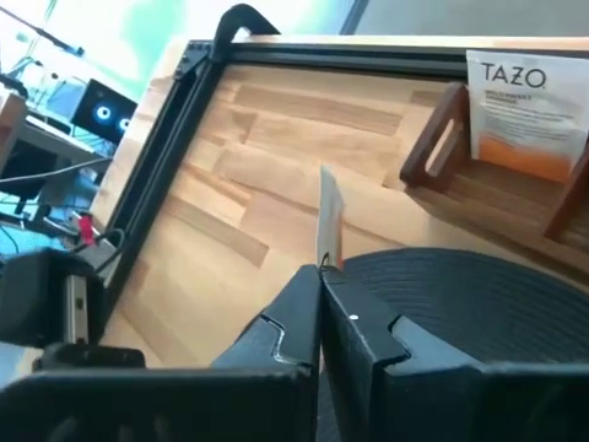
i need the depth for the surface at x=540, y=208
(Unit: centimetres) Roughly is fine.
25 centimetres.
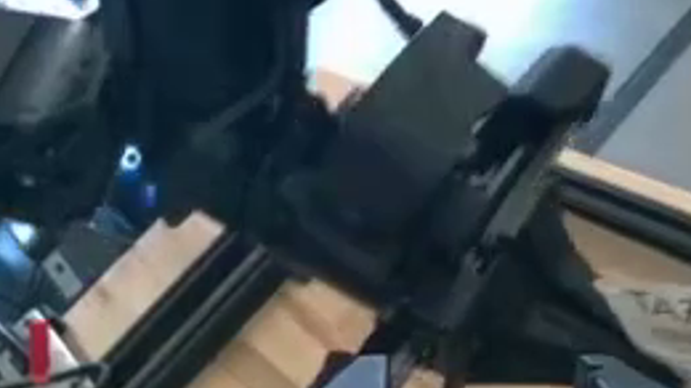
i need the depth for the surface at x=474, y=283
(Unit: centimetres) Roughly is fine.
27 centimetres.
